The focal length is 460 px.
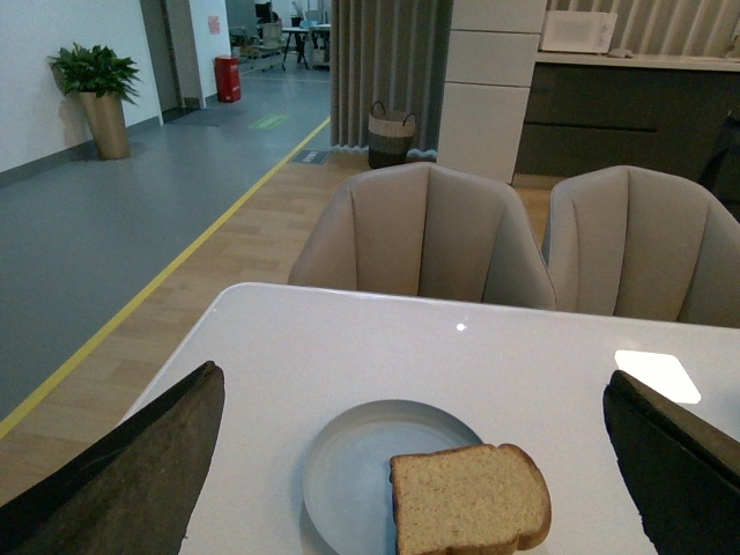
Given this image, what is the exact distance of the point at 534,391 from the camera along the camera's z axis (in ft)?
2.007

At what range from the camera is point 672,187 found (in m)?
0.881

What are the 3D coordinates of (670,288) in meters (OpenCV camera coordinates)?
(0.601, 0.009, 0.914)

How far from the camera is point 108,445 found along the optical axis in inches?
2.82

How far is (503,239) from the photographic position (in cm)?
83.1

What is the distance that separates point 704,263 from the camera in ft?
2.920

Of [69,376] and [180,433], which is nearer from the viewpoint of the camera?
[180,433]

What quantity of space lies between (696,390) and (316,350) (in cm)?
53.0

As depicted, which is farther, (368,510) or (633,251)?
(633,251)

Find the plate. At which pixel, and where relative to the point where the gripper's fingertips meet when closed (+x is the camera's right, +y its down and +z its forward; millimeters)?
[353, 464], offset (-26, 168, 383)

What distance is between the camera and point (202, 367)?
9.4 cm

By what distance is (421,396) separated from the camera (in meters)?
0.598

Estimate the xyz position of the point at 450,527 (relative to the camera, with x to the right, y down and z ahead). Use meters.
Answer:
(0.070, 0.210, 0.395)

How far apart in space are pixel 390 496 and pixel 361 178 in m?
0.564

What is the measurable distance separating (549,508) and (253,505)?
10.92 inches

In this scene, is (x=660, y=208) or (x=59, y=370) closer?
(x=660, y=208)

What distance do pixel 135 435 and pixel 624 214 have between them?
0.988 m

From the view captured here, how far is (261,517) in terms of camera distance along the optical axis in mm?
441
